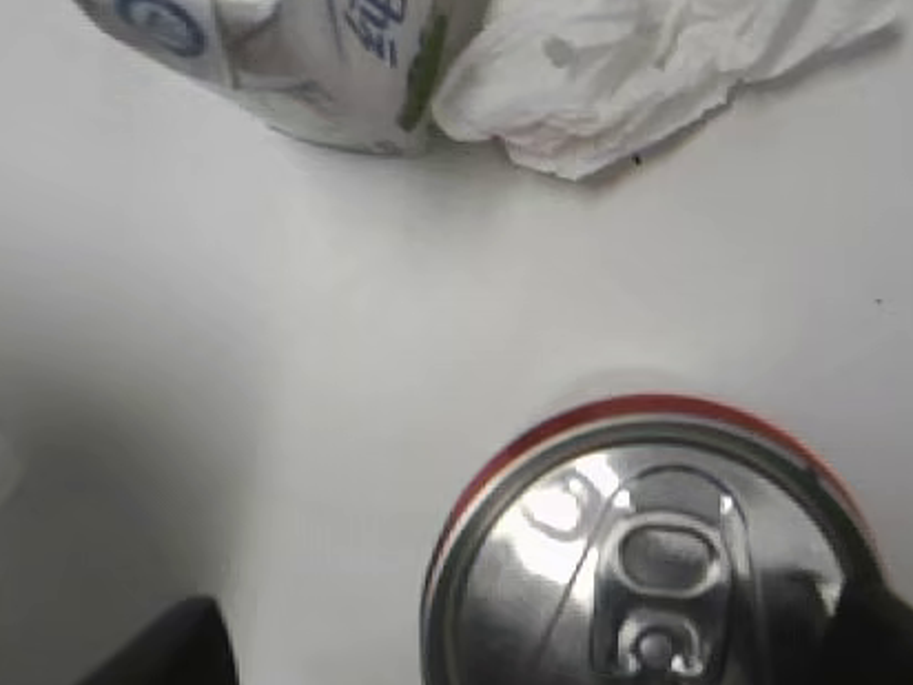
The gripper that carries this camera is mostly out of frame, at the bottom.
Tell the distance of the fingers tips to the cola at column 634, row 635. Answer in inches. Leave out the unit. 0.5
